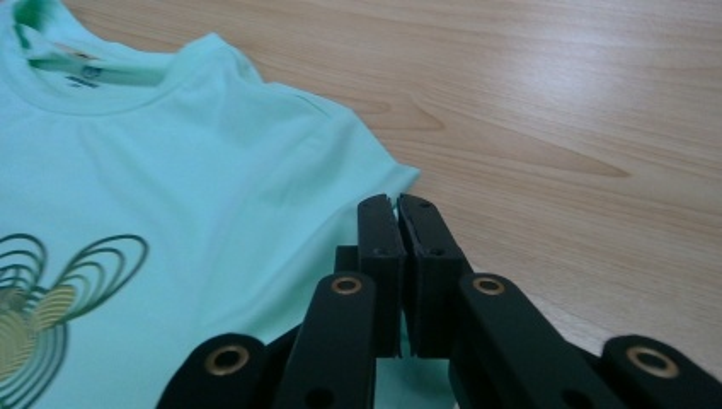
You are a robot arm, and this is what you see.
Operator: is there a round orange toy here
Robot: no
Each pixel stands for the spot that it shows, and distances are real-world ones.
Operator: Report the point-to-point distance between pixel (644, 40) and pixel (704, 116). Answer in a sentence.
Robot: The estimated distance from pixel (704, 116) to pixel (644, 40) is 5.0 cm.
